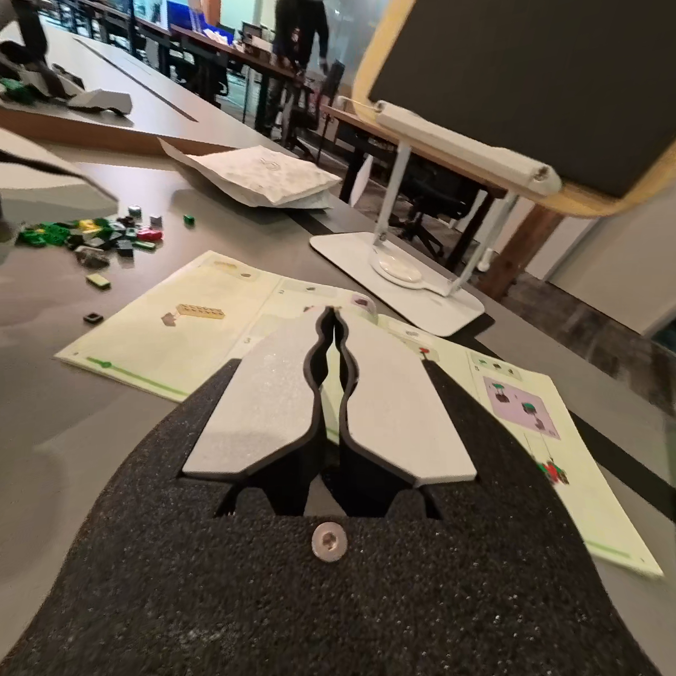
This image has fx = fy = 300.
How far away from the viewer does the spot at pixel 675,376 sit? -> Maybe 2349 mm.
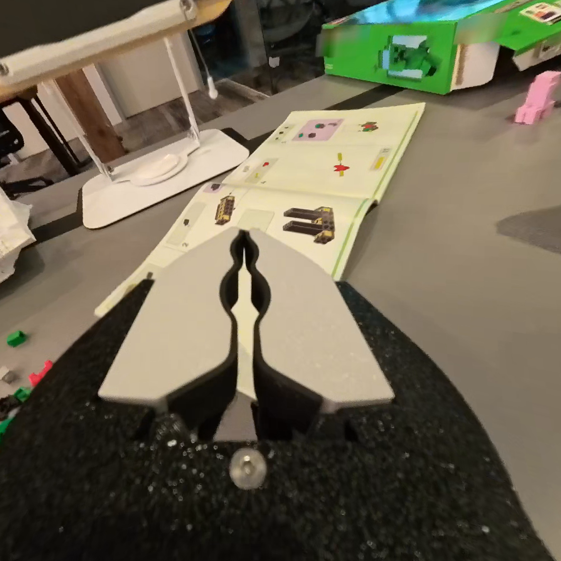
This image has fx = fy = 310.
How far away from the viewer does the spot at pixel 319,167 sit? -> Maybe 332 mm.
